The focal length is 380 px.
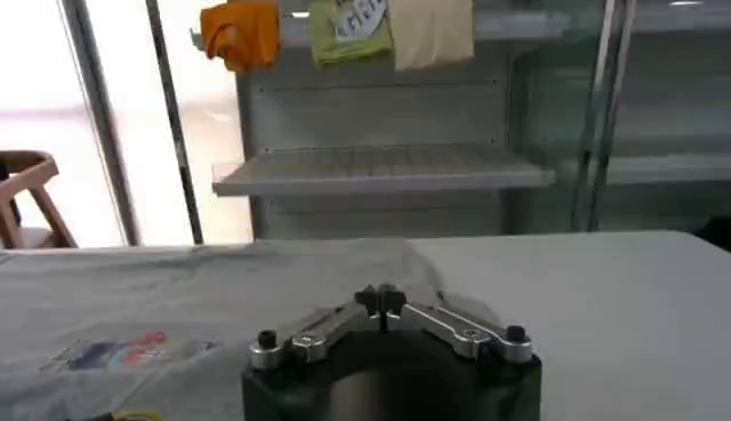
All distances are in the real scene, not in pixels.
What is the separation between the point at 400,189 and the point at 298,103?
0.541 m

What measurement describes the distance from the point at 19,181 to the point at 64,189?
56.1cm

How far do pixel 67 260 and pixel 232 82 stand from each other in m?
1.185

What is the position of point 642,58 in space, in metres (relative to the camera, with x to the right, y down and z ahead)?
(0.896, -0.521, 1.231)

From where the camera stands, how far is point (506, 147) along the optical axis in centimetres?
128.8

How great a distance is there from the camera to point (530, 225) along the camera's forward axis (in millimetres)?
1188

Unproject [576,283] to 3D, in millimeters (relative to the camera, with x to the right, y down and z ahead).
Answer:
(194, 61, 354)

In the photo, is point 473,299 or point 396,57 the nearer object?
point 473,299

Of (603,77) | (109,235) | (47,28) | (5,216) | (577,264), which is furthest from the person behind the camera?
(109,235)

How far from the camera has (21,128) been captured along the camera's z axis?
63.77 inches

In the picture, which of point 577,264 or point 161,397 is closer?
point 161,397

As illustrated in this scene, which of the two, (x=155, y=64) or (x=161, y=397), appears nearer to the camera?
(x=161, y=397)

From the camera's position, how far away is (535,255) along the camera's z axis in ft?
1.346

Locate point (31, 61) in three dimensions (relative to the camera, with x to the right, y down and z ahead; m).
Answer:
(-1.377, -0.634, 1.525)

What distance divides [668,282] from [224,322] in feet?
1.324

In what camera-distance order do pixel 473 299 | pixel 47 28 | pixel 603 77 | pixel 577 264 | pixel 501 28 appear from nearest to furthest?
pixel 473 299
pixel 577 264
pixel 603 77
pixel 501 28
pixel 47 28

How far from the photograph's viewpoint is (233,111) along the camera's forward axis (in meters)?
1.504

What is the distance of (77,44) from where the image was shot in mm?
1471

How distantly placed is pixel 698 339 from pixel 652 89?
52.13 inches

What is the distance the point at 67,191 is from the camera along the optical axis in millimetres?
1704

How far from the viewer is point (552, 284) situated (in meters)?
0.353

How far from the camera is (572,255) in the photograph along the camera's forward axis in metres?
0.407

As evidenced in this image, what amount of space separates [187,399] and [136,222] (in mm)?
1758
